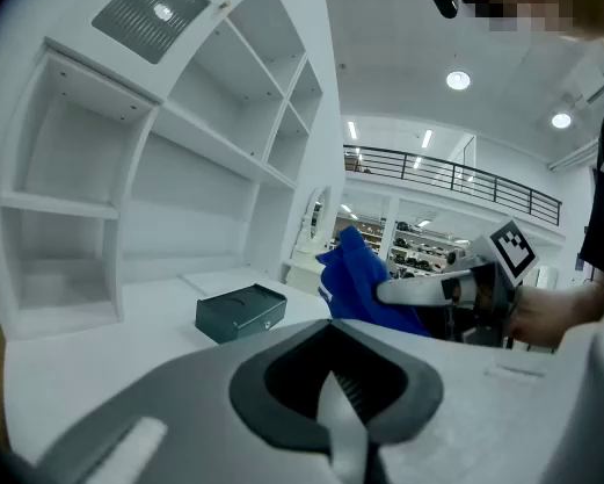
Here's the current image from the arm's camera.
1. Length of the straight line joining the spot at pixel column 383, row 189 and the spot at pixel column 376, row 286?
Options: 2439 millimetres | 1398 millimetres | 4254 millimetres
4254 millimetres
2. what depth is the dark green box at column 240, row 311 at
Options: 444 millimetres | 208 millimetres
444 millimetres
3. Work out which of the blue cloth at column 359, row 281 and the spot at pixel column 197, row 181 is closer to the camera.
Options: the blue cloth at column 359, row 281 | the spot at pixel column 197, row 181
the blue cloth at column 359, row 281
4. What's the camera's distance to the spot at pixel column 402, row 185?
Options: 5761 millimetres | 3533 millimetres | 9394 millimetres | 15318 millimetres
3533 millimetres
5. Check the photo: how much farther is the spot at pixel column 212, row 170 than the spot at pixel column 376, row 286?
Options: 915 millimetres | 558 millimetres
558 millimetres
6. From this vantage point, how far off is the spot at pixel column 437, row 181?
Options: 5737 millimetres | 3552 millimetres
3552 millimetres
